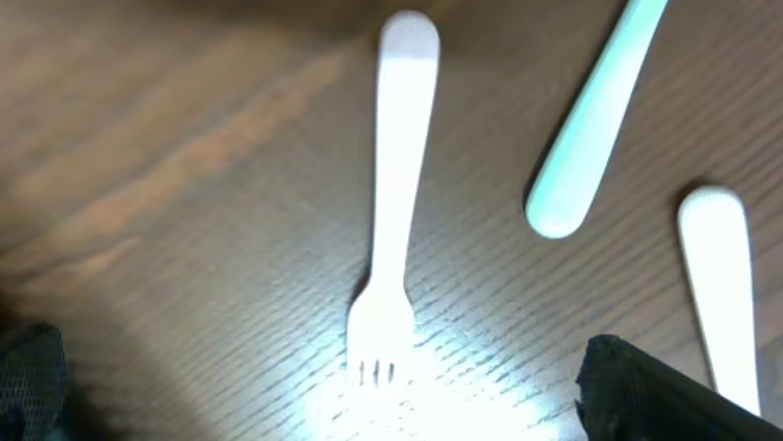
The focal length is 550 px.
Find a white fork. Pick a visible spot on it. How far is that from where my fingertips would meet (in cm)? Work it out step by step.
Where the fingertips would meet: at (317, 373), depth ≈ 9.5 cm
White fork: at (382, 311), depth ≈ 22.1 cm
Forward = object depth − fingertip depth = 22.1 − 9.5 = 12.6 cm
Right of the fingertips ≈ 2.6 cm
Down from the fingertips ≈ 2.1 cm
Straight-line distance = √(forward² + right² + down²) = √(12.6² + 2.6² + 2.1²) = 13.0 cm
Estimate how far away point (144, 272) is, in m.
0.231
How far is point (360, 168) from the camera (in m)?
0.220
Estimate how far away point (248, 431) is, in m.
0.234
